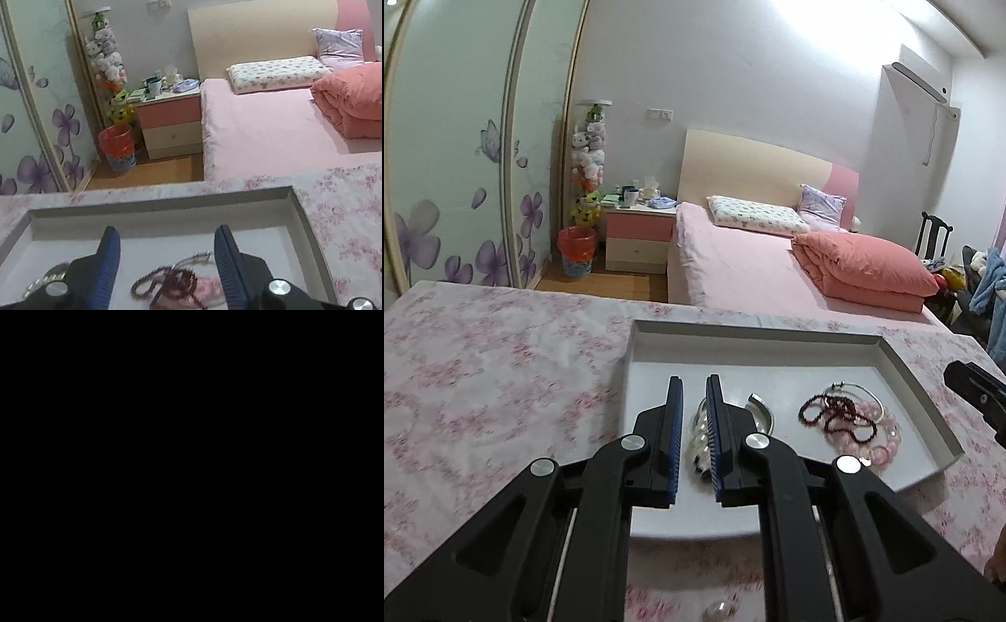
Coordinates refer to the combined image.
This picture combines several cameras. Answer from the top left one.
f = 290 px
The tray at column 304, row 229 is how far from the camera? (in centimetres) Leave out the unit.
24.6
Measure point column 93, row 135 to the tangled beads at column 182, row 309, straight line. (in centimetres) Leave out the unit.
213.4
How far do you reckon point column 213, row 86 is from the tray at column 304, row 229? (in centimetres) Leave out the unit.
178.2
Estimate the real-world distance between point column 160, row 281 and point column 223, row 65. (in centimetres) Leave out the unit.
198.2
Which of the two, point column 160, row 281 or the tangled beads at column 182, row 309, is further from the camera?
point column 160, row 281
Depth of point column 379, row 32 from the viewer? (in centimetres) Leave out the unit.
187.3
